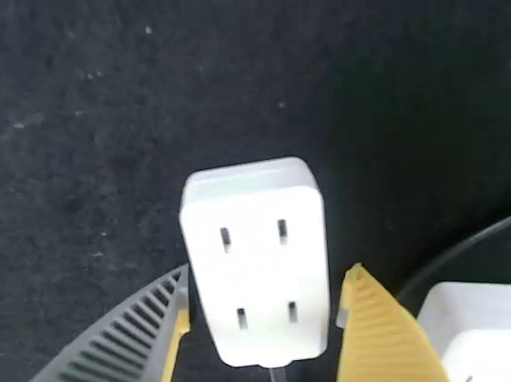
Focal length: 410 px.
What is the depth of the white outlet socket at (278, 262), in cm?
8.3
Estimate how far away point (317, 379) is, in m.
0.132
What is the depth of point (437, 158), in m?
0.089
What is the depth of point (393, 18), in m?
0.075
